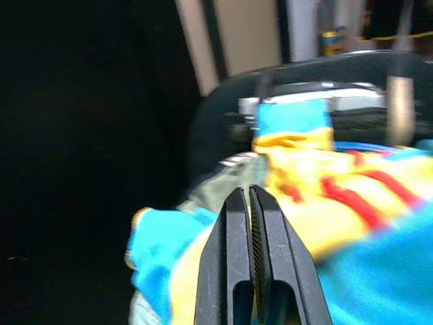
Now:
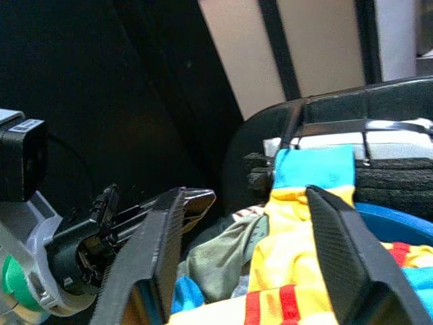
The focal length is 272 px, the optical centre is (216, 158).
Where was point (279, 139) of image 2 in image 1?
[255, 98]
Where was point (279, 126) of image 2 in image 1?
[248, 90]
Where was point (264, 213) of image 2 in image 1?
[259, 154]
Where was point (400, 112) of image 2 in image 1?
[349, 77]
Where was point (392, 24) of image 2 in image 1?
[300, 35]
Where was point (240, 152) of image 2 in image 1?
[208, 116]
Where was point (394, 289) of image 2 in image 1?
on the gripper
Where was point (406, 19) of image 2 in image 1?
[309, 33]
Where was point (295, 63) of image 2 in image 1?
[227, 56]
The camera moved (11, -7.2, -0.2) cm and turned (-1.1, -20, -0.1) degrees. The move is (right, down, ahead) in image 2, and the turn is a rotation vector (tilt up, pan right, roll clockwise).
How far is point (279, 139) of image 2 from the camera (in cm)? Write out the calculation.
Match in image 1: (255, 98)
Lens distortion: small
With the camera's turn undone = (255, 98) rotated by (1.1, 20, 0.1) degrees = (362, 85)
Shift in x = 362 - 279 = 83 px
Pixels from centre = 362 - 216 = 146 px
Depth = (focal length * move right - pixels from centre * move ahead) / shift = (272 * 11 - 146 * (-0.2)) / 83 = (2992 - (-29.2)) / 83 = 3021.2 / 83 = 36.4 cm
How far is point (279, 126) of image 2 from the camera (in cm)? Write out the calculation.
Match in image 1: (248, 90)
Lens distortion: small
With the camera's turn undone = (248, 90) rotated by (1.1, 20, 0.1) degrees = (353, 77)
Shift in x = 353 - 279 = 74 px
Pixels from centre = 353 - 216 = 137 px
Depth = (focal length * move right - pixels from centre * move ahead) / shift = (272 * 11 - 137 * (-0.2)) / 74 = (2992 - (-27.4)) / 74 = 3019.4 / 74 = 40.8 cm
